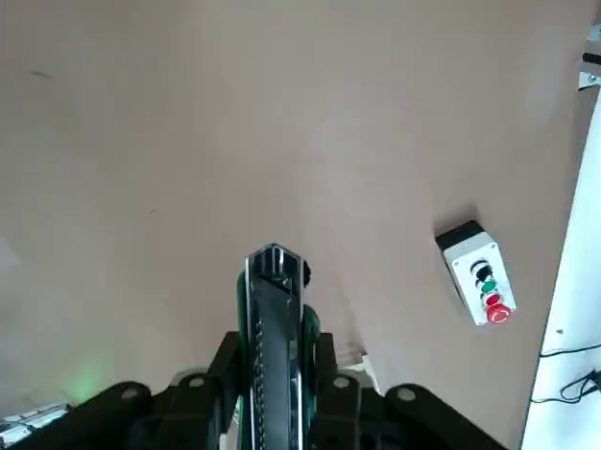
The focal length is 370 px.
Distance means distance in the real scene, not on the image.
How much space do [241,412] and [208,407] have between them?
0.045 metres

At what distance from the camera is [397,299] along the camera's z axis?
2.160 ft

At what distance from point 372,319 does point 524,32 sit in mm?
485

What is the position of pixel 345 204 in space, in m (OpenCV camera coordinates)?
(0.065, -0.029, 0.548)

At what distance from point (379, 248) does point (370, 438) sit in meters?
0.511

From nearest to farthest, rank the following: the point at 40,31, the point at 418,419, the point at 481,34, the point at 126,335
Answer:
the point at 418,419 < the point at 40,31 < the point at 481,34 < the point at 126,335

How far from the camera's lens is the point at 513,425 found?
0.938m

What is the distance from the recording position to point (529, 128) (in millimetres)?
516

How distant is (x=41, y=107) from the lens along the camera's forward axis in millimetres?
436

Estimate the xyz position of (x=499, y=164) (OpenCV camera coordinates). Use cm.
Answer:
(29.0, -8.8, 54.0)

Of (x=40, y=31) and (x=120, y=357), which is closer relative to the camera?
(x=40, y=31)

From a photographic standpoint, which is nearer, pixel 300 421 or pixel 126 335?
pixel 300 421

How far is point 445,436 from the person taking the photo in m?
0.084

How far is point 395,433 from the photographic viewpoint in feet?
0.315

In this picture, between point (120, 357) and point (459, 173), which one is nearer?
point (459, 173)

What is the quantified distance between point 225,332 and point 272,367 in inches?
21.64

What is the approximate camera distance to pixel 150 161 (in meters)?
0.483

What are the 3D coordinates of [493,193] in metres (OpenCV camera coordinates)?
(0.295, -0.048, 0.566)

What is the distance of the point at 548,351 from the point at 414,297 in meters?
0.386

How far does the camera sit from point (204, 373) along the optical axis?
11.2 centimetres

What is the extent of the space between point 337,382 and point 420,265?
55.1 cm

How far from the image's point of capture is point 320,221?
21.96 inches

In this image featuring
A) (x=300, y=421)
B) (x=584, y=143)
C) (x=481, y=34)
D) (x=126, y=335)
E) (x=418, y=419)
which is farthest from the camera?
(x=126, y=335)
